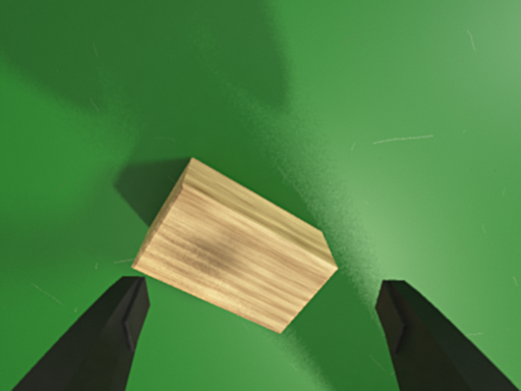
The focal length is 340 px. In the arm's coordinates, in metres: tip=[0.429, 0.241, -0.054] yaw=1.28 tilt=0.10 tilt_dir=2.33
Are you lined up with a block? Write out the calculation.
Block: at (235, 249)
Where the gripper would land: (257, 235)
Offset right in the image ≈ -0.009 m
Offset up in the image ≈ -0.007 m
Image right, in the arm's axes = (cos(yaw), sin(yaw)) = (cos(1.28), sin(1.28)) = (0.287, 0.958)
Image up, in the arm's axes = (-sin(yaw), cos(yaw)) = (-0.958, 0.287)
Move = offset right × image right + offset up × image up = -0.009 × (0.287, 0.958) + (-0.007) × (-0.958, 0.287) = (0.004, -0.011) m
Target = tip + move = (0.429, 0.241) + (0.004, -0.011) = (0.433, 0.230) m
Length of the move = √(0.004² + (-0.011)²) = 0.012 m
Lined up (within 0.02 m)? 0.012 < 0.02, so yes
